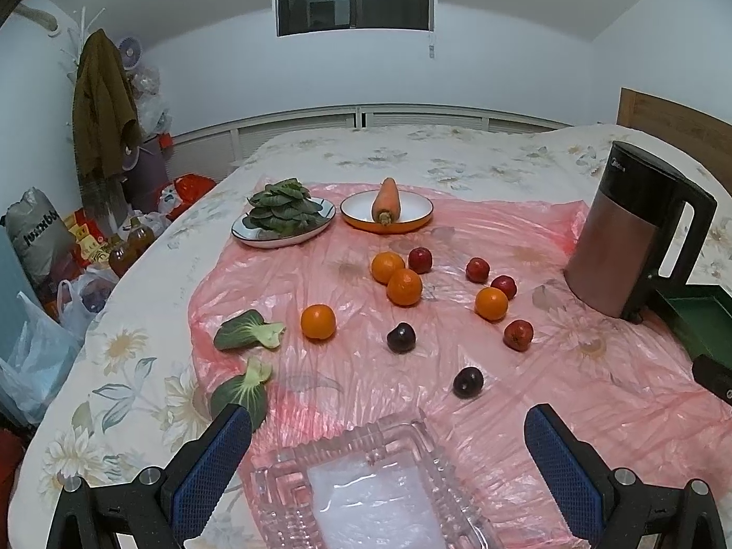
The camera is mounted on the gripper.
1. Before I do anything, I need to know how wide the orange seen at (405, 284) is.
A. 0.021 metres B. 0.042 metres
B.
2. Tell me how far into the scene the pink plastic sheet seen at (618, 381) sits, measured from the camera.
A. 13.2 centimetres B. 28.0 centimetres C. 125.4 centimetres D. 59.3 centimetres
B.
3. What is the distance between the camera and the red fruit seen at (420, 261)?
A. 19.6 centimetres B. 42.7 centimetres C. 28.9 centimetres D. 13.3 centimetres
B.
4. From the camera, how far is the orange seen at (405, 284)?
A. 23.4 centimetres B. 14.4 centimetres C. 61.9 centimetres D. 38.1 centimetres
D.
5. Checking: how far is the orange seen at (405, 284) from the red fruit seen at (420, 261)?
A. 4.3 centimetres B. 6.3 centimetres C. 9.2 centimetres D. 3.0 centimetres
B.
